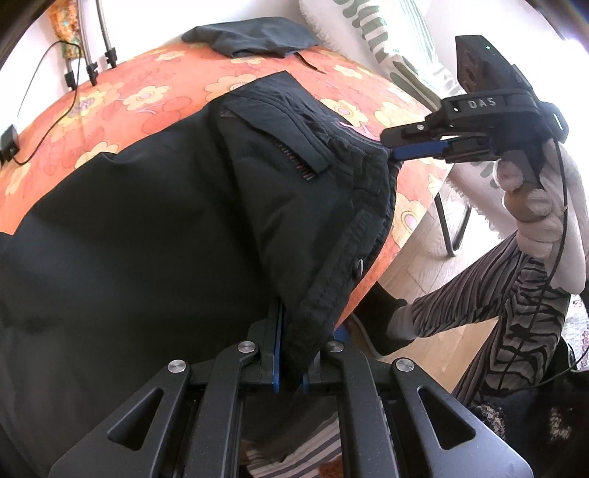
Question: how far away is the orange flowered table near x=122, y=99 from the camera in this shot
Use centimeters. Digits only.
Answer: 21.2

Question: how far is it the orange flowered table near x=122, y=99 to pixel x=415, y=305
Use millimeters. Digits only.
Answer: 649

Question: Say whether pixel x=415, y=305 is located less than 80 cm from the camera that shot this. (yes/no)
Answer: yes

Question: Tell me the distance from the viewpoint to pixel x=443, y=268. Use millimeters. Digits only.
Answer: 663

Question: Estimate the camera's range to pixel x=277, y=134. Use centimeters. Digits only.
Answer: 14.6

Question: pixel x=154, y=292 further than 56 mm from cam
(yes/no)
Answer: yes

